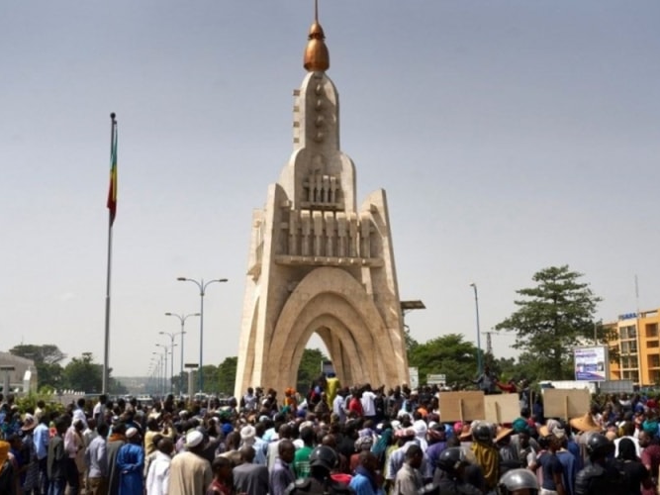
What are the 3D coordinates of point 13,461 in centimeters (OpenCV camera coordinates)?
(-427, 289, 1106)

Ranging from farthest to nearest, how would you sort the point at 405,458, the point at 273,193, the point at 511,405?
1. the point at 273,193
2. the point at 511,405
3. the point at 405,458

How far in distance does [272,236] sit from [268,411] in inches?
691

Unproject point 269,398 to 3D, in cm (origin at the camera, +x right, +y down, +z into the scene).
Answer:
(-159, 397, 2159)

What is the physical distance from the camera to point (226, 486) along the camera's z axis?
325 inches

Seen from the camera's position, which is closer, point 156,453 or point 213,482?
point 213,482

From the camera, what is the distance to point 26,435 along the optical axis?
48.5ft

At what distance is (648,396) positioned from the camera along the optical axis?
4140 centimetres

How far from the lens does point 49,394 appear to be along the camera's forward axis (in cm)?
3873

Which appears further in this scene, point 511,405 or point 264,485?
point 511,405

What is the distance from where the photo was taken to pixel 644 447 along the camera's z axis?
11989 mm

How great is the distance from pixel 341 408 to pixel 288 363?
14.5 metres

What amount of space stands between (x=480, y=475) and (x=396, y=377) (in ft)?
92.2

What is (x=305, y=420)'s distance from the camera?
1444 cm

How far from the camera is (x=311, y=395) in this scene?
25.6 metres

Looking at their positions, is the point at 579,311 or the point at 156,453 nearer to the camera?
the point at 156,453

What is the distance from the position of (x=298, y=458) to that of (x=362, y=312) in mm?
25628

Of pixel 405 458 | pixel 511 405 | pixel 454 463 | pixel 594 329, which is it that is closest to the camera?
pixel 454 463

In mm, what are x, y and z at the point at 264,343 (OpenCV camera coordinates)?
(-2760, 4036, 34689)

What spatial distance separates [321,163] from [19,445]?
27595mm

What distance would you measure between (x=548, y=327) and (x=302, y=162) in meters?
28.5

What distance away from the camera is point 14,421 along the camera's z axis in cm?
1794

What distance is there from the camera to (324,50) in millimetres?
40281
